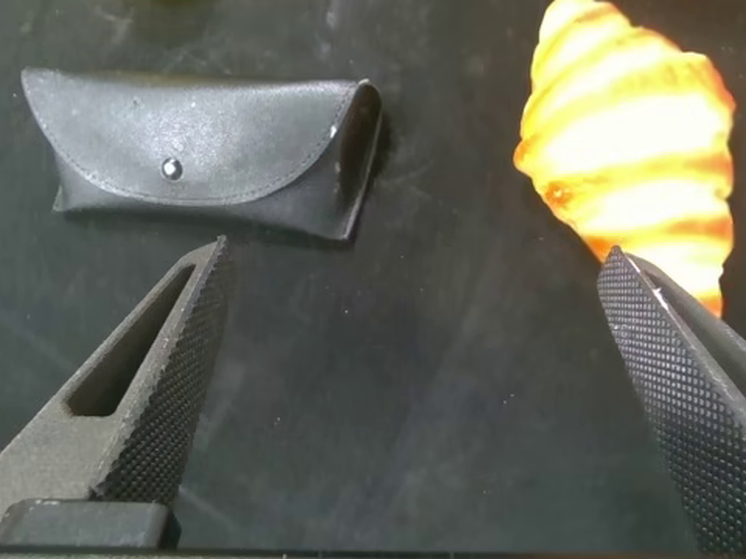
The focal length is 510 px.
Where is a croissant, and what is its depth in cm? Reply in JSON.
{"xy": [622, 154], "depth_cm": 18.8}
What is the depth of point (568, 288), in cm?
22.8
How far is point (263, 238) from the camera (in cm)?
25.4
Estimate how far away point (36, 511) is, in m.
0.063
